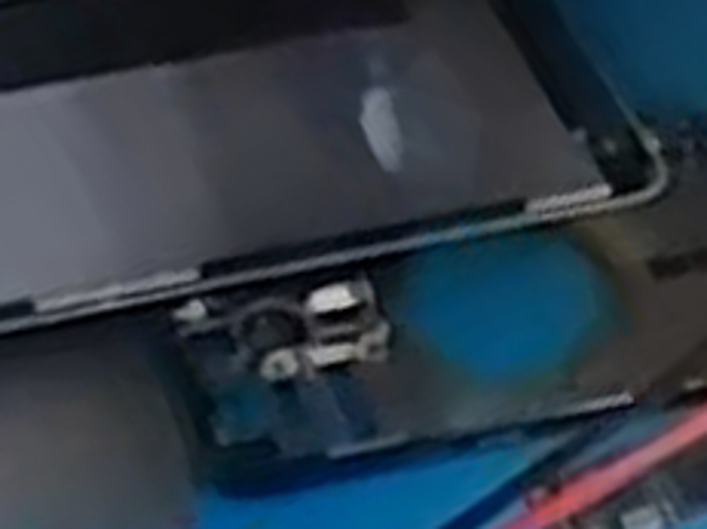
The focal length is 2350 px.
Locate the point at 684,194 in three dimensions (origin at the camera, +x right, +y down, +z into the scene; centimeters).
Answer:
(7.2, -1.5, 50.8)

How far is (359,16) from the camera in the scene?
1.742ft

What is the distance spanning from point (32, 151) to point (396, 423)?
0.109m

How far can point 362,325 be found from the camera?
47.7cm

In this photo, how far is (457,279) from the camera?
485 millimetres

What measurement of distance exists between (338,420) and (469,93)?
0.085m

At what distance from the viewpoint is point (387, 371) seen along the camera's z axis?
47.7 centimetres

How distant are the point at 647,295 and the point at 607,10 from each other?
65 millimetres

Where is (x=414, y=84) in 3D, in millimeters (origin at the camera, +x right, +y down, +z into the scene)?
(13, -40, 516)

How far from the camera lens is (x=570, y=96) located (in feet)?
1.647

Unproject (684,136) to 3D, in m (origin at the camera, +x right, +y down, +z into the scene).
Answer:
(0.072, -0.028, 0.510)

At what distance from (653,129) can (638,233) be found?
23 mm

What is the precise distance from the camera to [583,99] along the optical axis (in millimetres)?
502

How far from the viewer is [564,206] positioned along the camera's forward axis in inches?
19.42

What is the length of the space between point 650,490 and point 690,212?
0.081 meters

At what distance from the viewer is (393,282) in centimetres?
48.0

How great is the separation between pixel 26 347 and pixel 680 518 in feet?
0.436

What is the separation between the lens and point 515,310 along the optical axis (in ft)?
1.613
